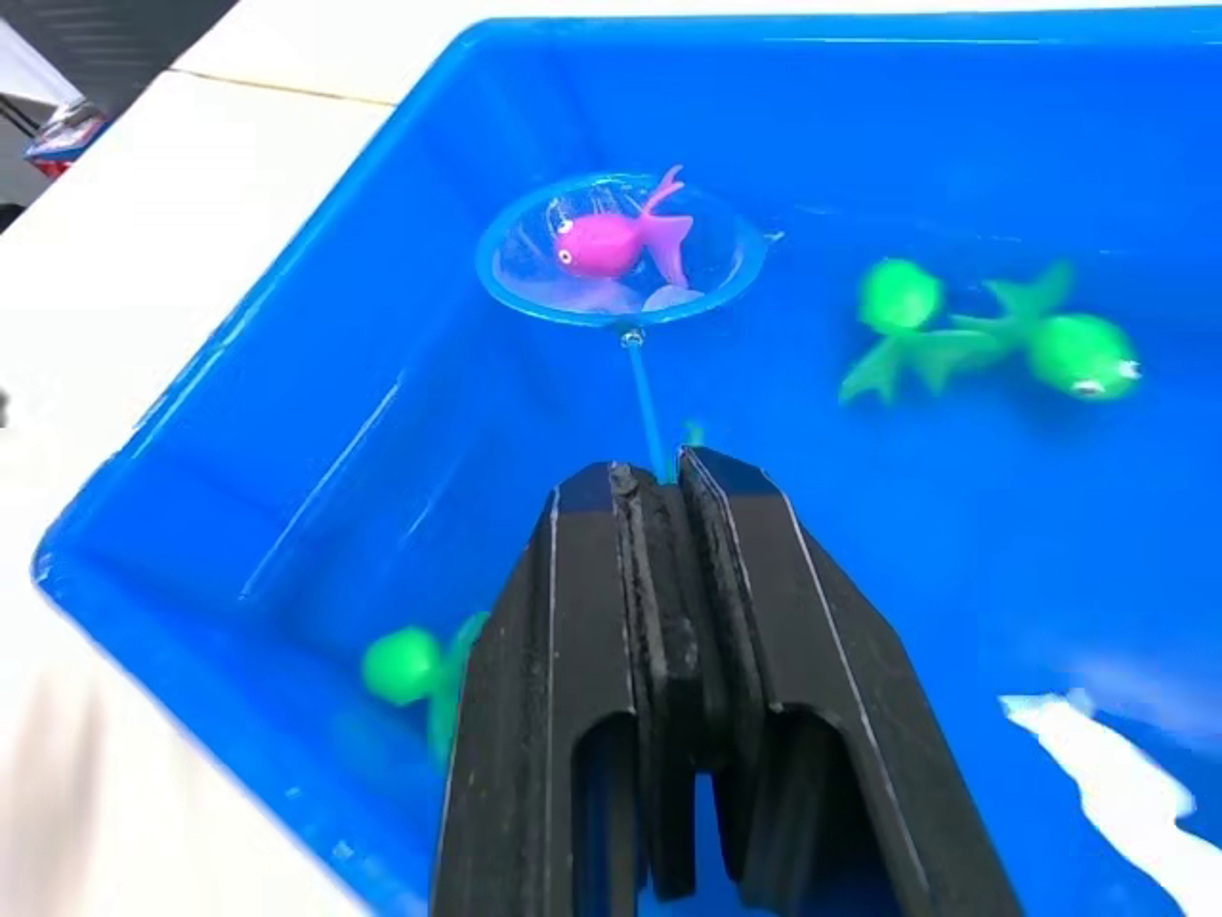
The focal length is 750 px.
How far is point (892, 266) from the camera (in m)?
0.181
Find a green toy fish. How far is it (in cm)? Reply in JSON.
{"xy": [405, 667], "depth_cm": 17.4}
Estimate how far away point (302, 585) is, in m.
0.208
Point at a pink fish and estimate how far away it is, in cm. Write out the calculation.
Position in the image: (600, 243)
Edge pixels: (577, 217), (689, 228)
Apparent size = sqrt((689 - 577)^2 + (228 - 217)^2) = 113 px
Physical size ≈ 2.9 cm
Distance = focal length * physical size / apparent size = 750 * 2.9 / 113 = 19.2 cm
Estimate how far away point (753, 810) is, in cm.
6.0
